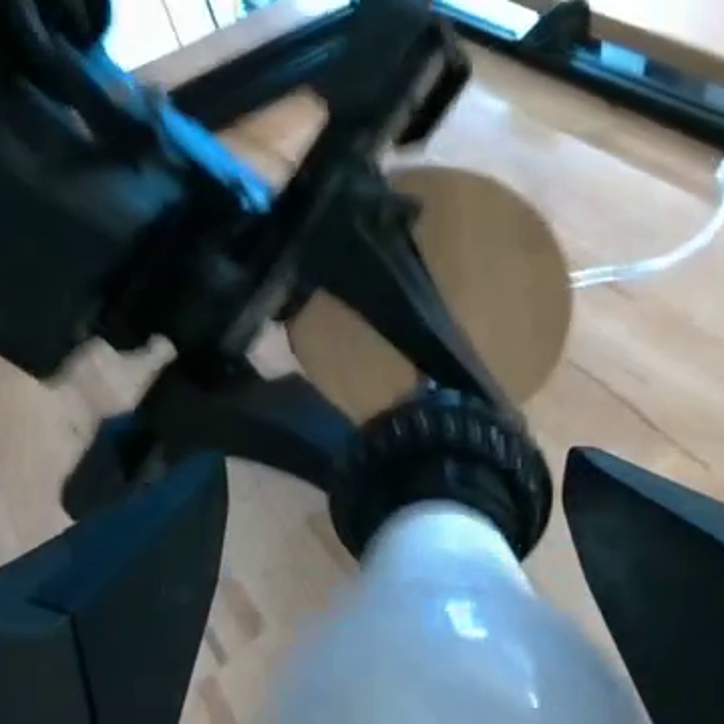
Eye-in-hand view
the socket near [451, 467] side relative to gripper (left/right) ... Right.
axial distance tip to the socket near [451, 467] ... 3 cm.
